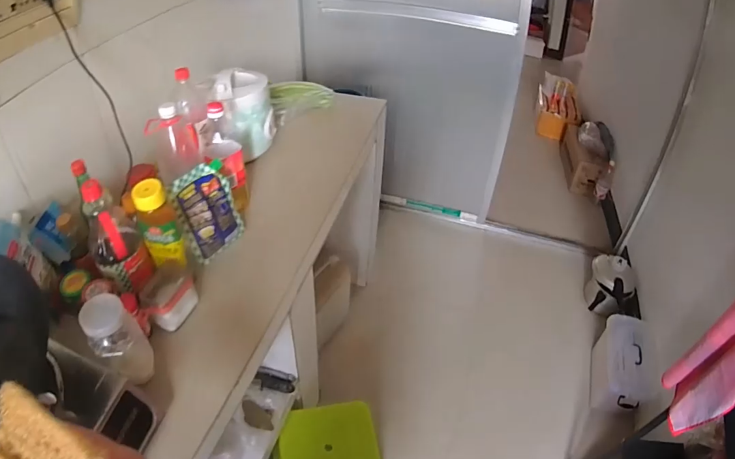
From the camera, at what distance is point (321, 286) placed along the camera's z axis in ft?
4.63

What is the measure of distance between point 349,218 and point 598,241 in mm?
1348

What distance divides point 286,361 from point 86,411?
1.897 feet

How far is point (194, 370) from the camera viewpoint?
606 mm

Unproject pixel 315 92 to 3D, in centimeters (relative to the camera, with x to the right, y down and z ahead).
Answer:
(-15.2, -42.0, 123.2)

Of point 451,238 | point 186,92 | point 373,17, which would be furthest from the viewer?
point 451,238

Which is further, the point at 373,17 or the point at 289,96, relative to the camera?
the point at 373,17

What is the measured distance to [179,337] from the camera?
649 mm

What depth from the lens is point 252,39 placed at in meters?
1.35

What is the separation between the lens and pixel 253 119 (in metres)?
0.95

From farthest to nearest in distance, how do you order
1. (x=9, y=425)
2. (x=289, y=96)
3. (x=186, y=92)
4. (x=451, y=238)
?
(x=451, y=238) → (x=289, y=96) → (x=186, y=92) → (x=9, y=425)

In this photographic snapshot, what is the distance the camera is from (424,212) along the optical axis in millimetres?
2071

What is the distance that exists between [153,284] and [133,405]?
0.23m

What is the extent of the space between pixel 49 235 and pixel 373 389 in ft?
3.85

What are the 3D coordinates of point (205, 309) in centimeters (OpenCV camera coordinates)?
(-28.8, 14.6, 70.6)

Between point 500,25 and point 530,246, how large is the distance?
1.01 metres

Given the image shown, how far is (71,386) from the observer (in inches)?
17.96

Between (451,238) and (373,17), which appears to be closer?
(373,17)

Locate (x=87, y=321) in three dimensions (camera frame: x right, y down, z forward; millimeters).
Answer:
(-384, 131, 478)

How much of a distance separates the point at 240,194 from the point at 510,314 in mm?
1232

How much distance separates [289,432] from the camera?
3.193 ft

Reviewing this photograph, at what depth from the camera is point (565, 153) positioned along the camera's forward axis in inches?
95.94

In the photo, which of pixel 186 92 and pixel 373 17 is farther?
pixel 373 17
